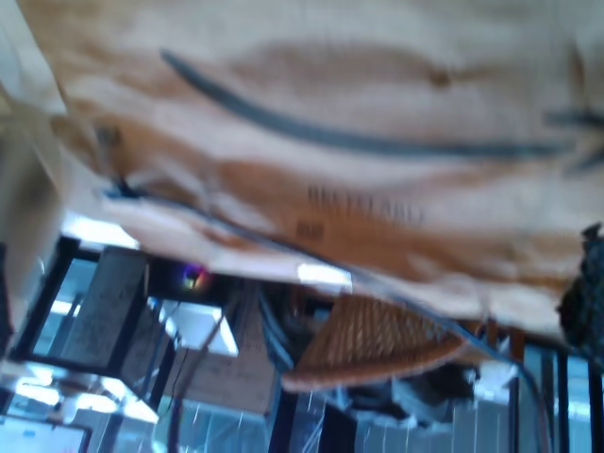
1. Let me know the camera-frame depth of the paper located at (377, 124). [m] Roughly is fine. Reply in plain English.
It's roughly 0.35 m from the lens.
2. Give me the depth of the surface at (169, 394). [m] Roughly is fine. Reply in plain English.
The depth is 2.30 m.
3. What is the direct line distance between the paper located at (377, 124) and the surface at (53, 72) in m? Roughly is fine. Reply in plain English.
Around 0.20 m, point to point.
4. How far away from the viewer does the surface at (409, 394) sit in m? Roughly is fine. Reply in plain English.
The camera is 1.94 m from the surface at (409, 394).
